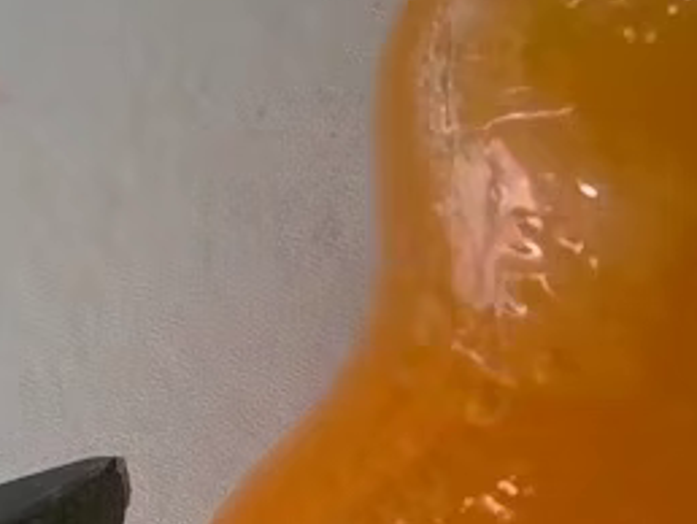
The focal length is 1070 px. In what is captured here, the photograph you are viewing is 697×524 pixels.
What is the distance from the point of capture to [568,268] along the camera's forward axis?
2.73 inches

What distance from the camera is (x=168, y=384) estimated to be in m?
0.118

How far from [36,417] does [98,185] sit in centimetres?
2.8

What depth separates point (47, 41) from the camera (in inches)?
4.83

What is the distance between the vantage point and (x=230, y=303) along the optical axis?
0.116 metres

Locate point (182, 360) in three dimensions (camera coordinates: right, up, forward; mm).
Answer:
(-18, -11, 117)

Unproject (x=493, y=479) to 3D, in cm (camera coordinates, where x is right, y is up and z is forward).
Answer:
(1.0, -1.4, 6.9)

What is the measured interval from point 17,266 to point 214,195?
27mm

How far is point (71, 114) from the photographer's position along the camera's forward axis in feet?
0.401

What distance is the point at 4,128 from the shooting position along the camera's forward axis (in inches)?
4.93

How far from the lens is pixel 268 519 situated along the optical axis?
2.86 inches

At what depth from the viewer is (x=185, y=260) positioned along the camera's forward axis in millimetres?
118

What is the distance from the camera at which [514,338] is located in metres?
0.071

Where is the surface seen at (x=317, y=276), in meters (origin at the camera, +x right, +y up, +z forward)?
(-0.003, -0.002, 0.112)

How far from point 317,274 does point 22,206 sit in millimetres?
37
